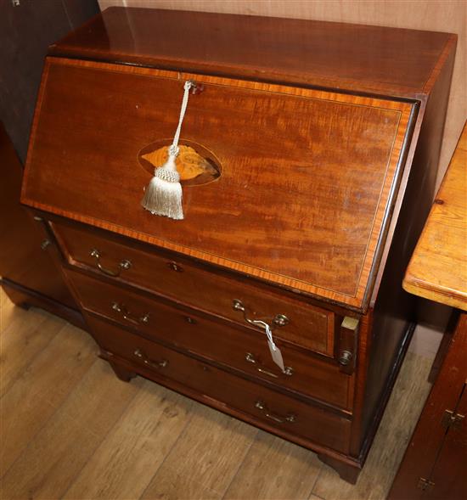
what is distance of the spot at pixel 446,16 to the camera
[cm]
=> about 153.7 cm
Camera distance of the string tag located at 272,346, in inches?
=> about 61.3 in
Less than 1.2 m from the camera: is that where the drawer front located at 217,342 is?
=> nope
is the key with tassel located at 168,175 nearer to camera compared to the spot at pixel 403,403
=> yep
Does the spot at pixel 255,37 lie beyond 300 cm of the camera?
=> nope
